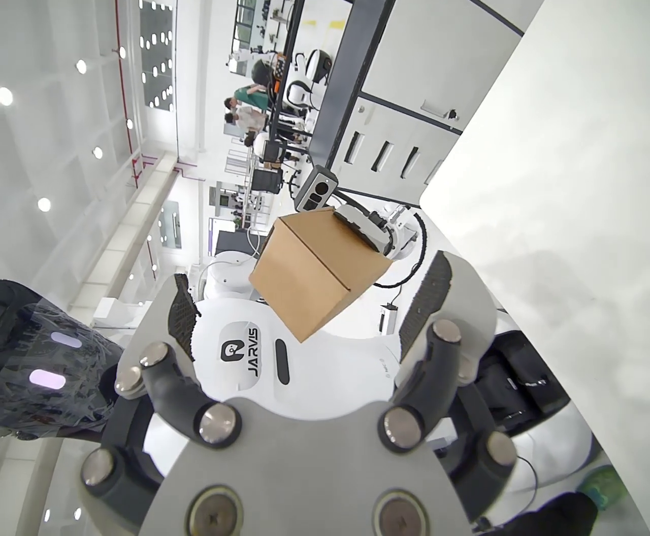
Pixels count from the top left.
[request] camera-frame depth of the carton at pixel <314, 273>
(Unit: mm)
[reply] 177
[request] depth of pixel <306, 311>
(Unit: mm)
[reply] 193
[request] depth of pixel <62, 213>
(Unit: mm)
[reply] 3886
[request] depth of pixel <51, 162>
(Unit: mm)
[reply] 3539
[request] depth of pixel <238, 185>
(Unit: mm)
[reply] 6478
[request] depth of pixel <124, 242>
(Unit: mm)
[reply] 4833
